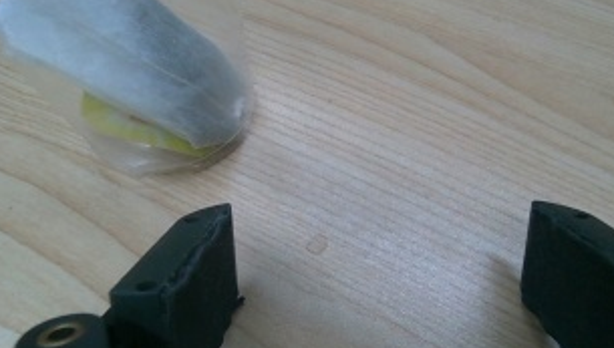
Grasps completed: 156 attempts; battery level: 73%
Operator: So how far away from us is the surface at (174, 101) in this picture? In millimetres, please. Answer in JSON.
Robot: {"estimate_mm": 111}
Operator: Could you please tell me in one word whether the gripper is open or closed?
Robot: Open
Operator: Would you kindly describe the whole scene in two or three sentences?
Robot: The photo looks down at a pale wooden surface with visible grain. Two dark gripper fingers reach in from the lower left and right, with nothing held between them. At the upper left lies an item in clear plastic, with greyish and yellow-green parts.
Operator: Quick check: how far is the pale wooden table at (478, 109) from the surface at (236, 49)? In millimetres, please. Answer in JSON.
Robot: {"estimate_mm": 83}
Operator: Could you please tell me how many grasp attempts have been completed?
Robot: 156 grasp attempts have been completed.
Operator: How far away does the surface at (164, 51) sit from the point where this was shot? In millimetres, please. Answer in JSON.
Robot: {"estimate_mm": 105}
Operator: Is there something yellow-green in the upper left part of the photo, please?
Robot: Yes, there is something yellow-green in the upper left.
